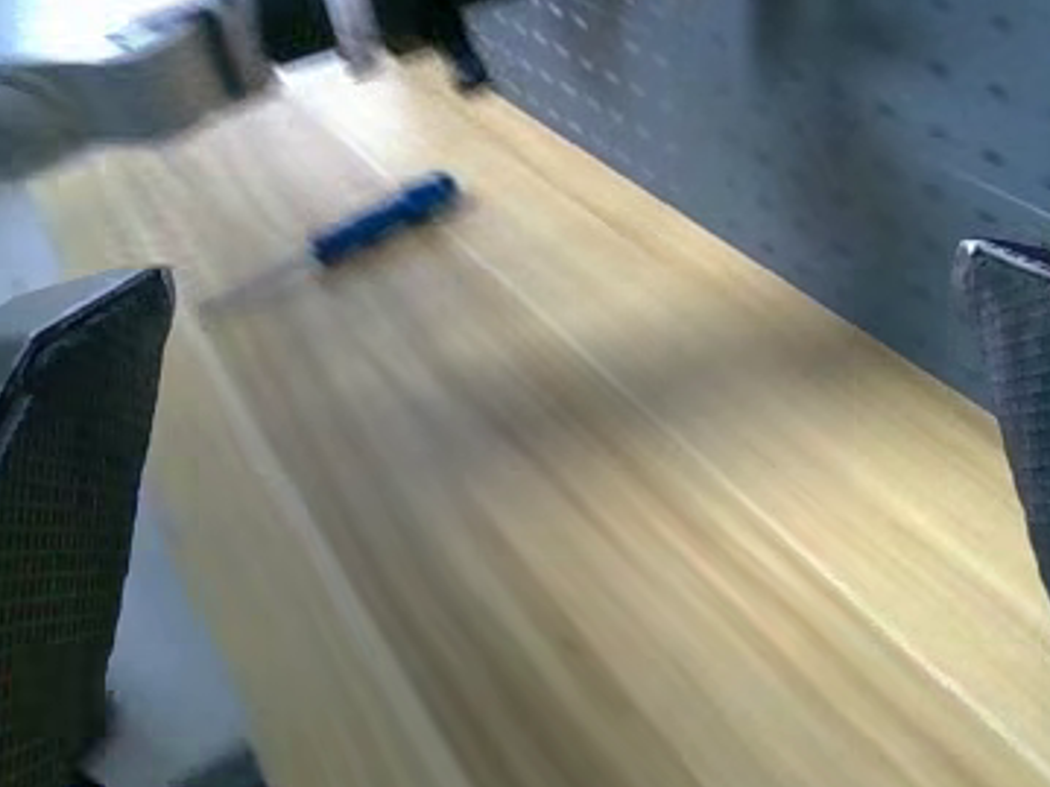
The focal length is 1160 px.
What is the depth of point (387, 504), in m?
0.450
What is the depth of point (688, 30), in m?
0.507
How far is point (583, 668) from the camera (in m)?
0.370
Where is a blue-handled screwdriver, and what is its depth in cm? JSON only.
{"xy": [431, 194], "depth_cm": 63.9}
